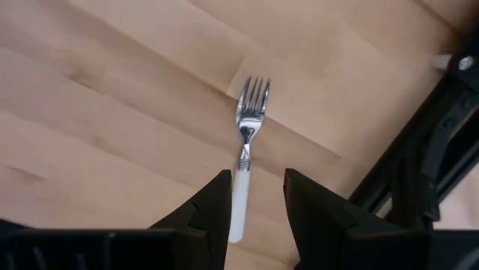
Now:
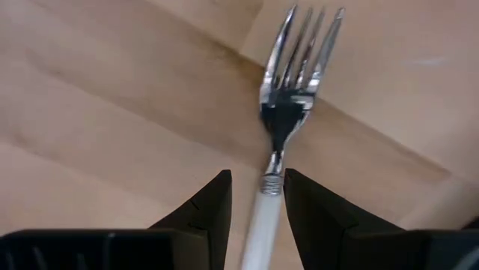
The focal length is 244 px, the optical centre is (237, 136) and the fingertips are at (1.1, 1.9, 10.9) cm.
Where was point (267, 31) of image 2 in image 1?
[238, 85]
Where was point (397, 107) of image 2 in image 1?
[306, 121]
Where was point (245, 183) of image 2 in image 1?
[228, 165]
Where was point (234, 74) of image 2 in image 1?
[223, 104]
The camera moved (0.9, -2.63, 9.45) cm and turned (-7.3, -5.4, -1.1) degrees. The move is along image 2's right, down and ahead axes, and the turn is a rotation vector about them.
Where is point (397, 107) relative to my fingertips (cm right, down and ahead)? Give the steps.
In image 1: (306, 121)
Lens distortion: small
Without the rotation = (306, 121) rotated by (7.3, 5.4, 1.1) degrees = (334, 90)
Disparity in x = 334 - 397 = -63 px
Pixels from centre = 334 - 237 = 97 px
Depth = (focal length · move right - pixels from centre · move ahead) / disparity = (244 · 0.9 - 97 · 9.45) / (-63) = (219.6 - 916.65) / (-63) = -697.05 / (-63) = 11.1 cm
Right of the camera = (x - centre x) · depth / focal length = (397 - 237) · 11.1 / 244 = 7.3 cm
Down from the camera = (y - centre y) · depth / focal length = (107 - 136) · 11.1 / 244 = -1.3 cm
Offset = (right, down, depth) - fingertips = (7.3, -1.3, 11.1) - (1.1, 1.9, 10.9) = (6.2, -3.2, 0.2) cm
Between the fingers? no
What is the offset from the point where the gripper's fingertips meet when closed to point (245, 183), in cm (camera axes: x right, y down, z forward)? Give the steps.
In image 1: (228, 165)
Lens distortion: small
Without the rotation = (228, 165) rotated by (7.3, 5.4, 1.1) degrees = (251, 134)
Disparity in y = 134 - 183 = -49 px
Pixels from centre = 134 - 136 = -2 px
Depth = (focal length · move down - pixels from centre · move ahead) / disparity = (244 · (-2.63) - (-2) · 9.45) / (-49) = (-641.72 - (-18.9)) / (-49) = -622.82 / (-49) = 12.7 cm
Right of the camera = (x - centre x) · depth / focal length = (245 - 237) · 12.7 / 244 = 0.4 cm
Down from the camera = (y - centre y) · depth / focal length = (183 - 136) · 12.7 / 244 = 2.4 cm
Offset = (right, down, depth) - fingertips = (0.4, 2.4, 12.7) - (1.1, 1.9, 10.9) = (-0.7, 0.5, 1.8) cm
Between the fingers? maybe
